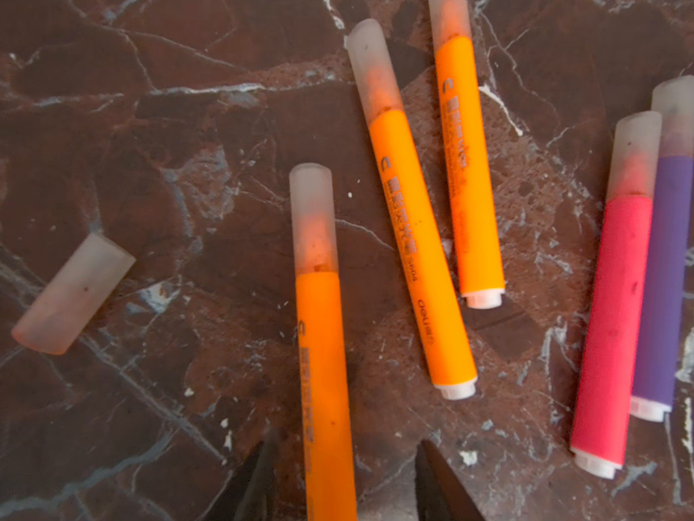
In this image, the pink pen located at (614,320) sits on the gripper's right.
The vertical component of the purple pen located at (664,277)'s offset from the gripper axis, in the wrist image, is 24mm up.
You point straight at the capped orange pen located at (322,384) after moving 6mm to the left and 5mm up.
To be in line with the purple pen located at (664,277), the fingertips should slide 123mm to the right.
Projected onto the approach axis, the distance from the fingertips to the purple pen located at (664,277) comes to 54mm.
